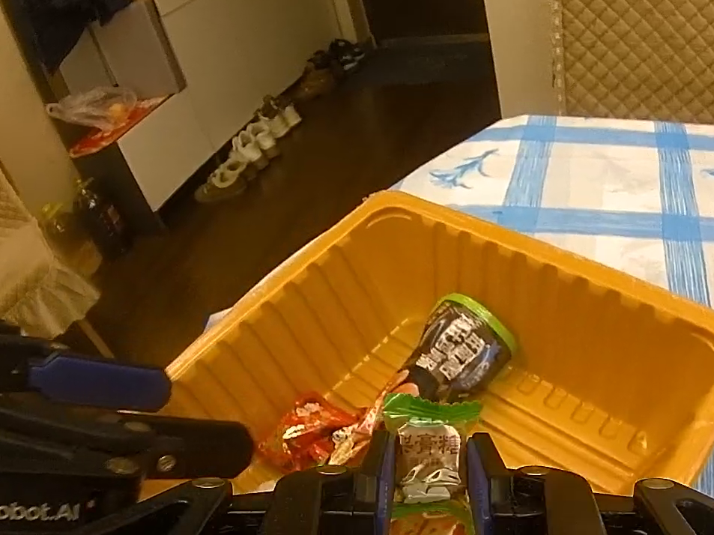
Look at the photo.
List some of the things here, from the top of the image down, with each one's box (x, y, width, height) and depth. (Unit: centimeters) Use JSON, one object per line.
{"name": "white shoe", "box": [258, 96, 32, 43], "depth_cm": 223.4}
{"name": "white shoe", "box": [247, 118, 32, 42], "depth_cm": 212.6}
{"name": "white shoe", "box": [233, 128, 35, 41], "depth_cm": 206.4}
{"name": "white shoe", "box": [195, 154, 56, 50], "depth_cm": 194.5}
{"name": "red snack packet", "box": [255, 393, 102, 78], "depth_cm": 25.6}

